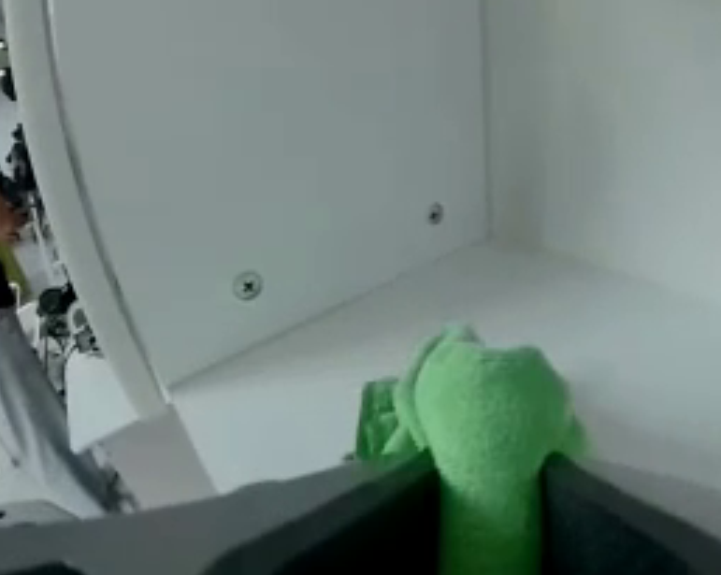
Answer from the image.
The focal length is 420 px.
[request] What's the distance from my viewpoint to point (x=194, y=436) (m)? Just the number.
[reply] 0.193
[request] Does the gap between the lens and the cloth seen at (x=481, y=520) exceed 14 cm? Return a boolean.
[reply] false
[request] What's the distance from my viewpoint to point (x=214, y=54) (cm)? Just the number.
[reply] 17.7
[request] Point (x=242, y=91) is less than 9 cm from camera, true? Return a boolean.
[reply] false
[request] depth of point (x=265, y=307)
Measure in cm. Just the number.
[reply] 23.6
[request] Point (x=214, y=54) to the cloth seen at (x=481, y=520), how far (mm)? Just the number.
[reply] 202
